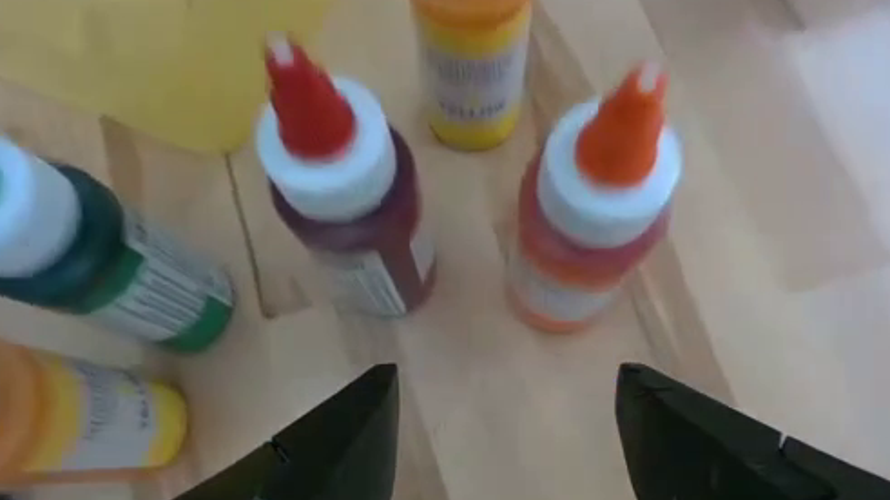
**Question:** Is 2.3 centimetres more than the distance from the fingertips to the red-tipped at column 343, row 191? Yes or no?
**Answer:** no

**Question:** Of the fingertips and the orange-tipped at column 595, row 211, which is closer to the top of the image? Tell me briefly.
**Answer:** The orange-tipped at column 595, row 211 is closer to the top edge than the fingertips.

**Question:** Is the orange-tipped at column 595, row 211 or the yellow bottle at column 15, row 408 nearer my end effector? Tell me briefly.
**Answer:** closer: the orange-tipped

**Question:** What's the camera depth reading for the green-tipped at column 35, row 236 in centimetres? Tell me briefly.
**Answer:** I'd say 12 centimetres.

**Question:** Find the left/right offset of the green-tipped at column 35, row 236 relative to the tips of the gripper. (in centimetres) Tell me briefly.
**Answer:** Best guess: 10 centimetres left.

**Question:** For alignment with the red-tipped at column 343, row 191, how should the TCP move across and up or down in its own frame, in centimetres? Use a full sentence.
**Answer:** It's 3 centimetres left and 3 centimetres up in the gripper's frame.

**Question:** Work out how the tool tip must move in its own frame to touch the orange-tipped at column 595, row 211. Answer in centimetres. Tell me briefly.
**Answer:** You'd move 1 centimetre right, 3 centimetres up and 2 centimetres forward.

